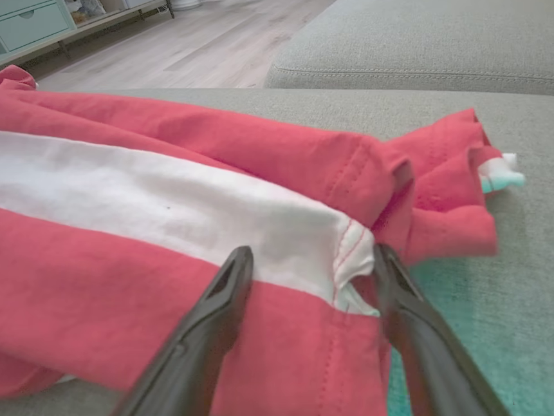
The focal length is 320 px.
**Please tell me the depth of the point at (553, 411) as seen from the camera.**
7.7 cm

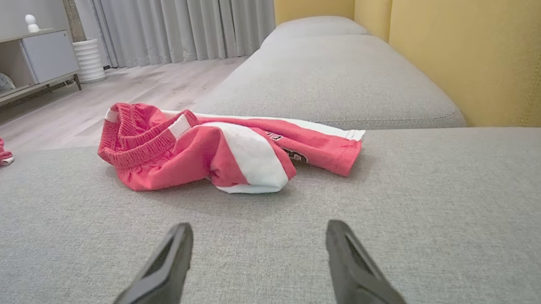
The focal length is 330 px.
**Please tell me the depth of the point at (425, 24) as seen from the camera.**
102.4 cm

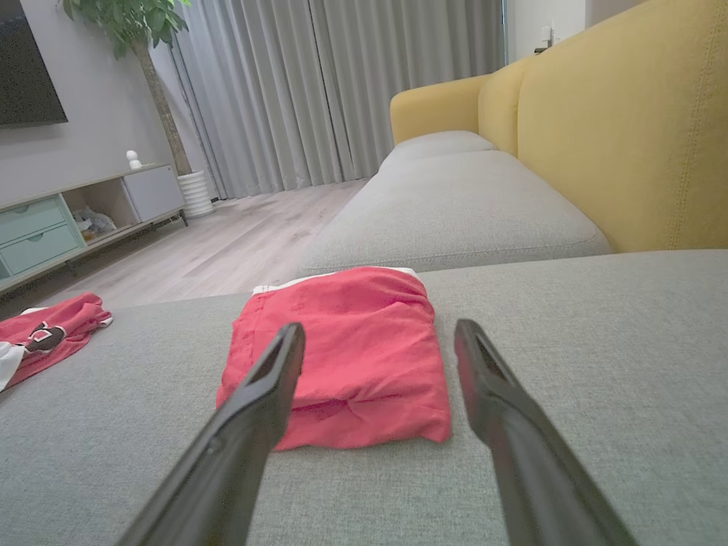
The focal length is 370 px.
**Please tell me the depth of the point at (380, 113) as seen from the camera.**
353.9 cm

